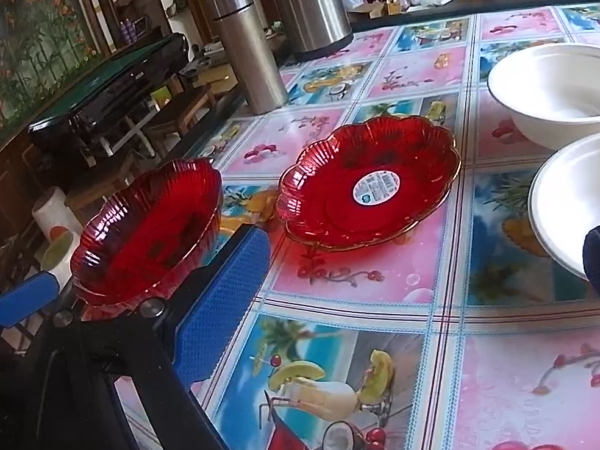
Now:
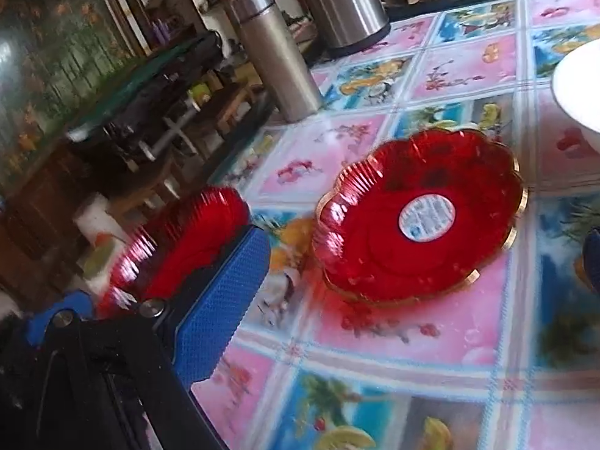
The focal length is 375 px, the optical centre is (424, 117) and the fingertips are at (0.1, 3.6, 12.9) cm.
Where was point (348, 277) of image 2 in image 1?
[306, 231]
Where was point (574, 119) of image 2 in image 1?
[504, 107]
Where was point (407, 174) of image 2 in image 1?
[360, 154]
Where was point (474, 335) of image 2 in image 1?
[414, 279]
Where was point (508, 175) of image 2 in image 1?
[448, 151]
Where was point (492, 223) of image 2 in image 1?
[432, 191]
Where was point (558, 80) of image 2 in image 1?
[493, 75]
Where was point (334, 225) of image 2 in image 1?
[295, 191]
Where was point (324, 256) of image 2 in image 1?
[286, 214]
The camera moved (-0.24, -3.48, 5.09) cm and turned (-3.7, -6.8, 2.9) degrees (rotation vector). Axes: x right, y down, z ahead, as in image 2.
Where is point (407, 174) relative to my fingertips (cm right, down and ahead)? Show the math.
In image 1: (360, 154)
Lens distortion: small
Without the rotation = (360, 154) rotated by (3.7, 6.8, -2.9) degrees = (407, 131)
Parallax in y = 131 - 174 = -43 px
Pixels from centre = 131 - 117 = 14 px
Depth = (focal length * move down - pixels from centre * move ahead) / parallax = (375 * (-3.48) - 14 * 5.09) / (-43) = (-1305 - 71.26) / (-43) = -1376.26 / (-43) = 32.0 cm
Right of the camera = (x - centre x) * depth / focal length = (407 - 424) * 32.0 / 375 = -1.5 cm
Down from the camera = (y - centre y) * depth / focal length = (174 - 117) * 32.0 / 375 = 4.9 cm
From the fingertips = (right, down, depth) - fingertips = (-1.5, 4.9, 32.0) - (0.1, 3.6, 12.9) = (-1.6, 1.3, 19.1) cm
Between the fingers? no
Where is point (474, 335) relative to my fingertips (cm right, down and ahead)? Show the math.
In image 1: (414, 279)
Lens distortion: too large to triangulate
Depth: about 19.4 cm
Right of the camera: about 3.0 cm
Down from the camera: about 13.0 cm
From the fingertips = (right, down, depth) - fingertips = (3.0, 13.0, 19.4) - (0.1, 3.6, 12.9) = (2.9, 9.4, 6.5) cm
Between the fingers? no
